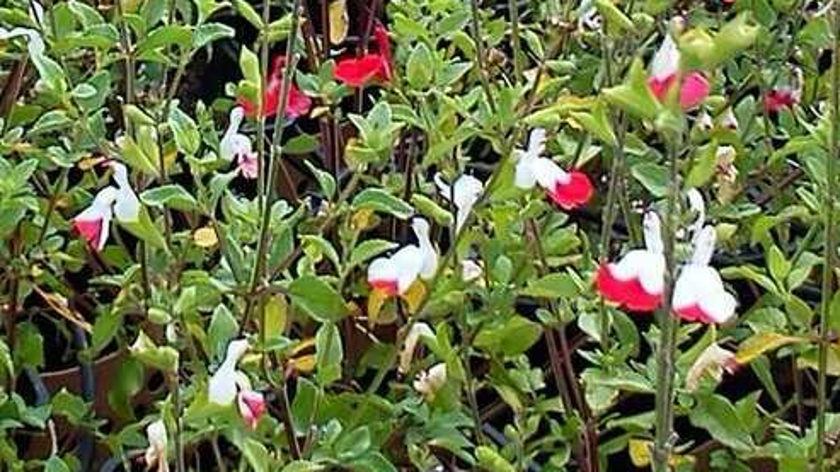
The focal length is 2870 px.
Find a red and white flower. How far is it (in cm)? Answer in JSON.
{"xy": [702, 278], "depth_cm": 64.5}
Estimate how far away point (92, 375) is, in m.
0.833
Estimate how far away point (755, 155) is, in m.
0.860
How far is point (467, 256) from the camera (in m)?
0.754
